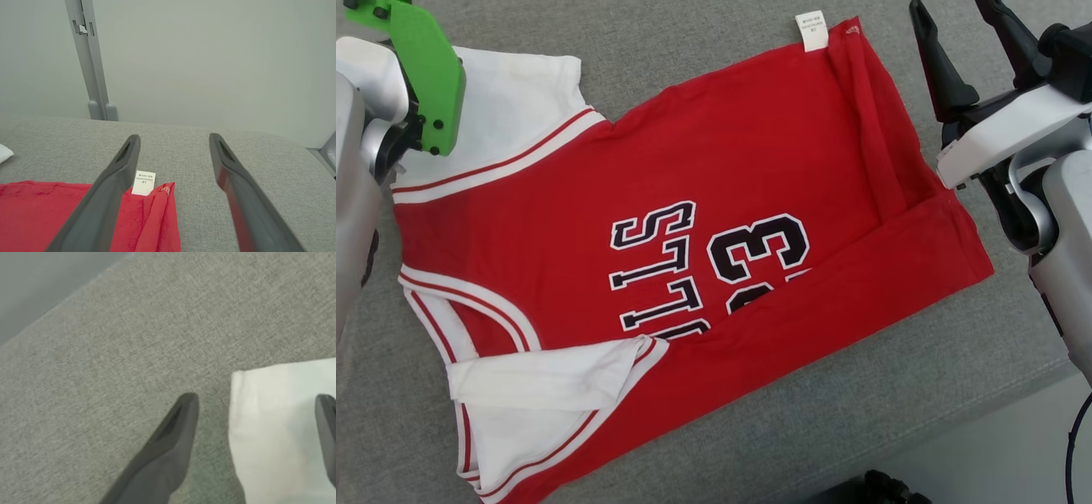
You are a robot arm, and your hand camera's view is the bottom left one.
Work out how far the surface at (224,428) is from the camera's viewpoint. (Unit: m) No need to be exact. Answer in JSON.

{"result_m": 0.12}

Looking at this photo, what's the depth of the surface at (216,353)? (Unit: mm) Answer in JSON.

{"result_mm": 126}

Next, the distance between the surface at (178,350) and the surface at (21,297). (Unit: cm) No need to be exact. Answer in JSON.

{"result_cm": 46}

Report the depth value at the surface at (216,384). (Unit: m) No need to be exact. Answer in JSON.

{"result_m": 0.12}

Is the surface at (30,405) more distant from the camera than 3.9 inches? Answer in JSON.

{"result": true}

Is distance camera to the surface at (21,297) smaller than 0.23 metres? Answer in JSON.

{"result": false}

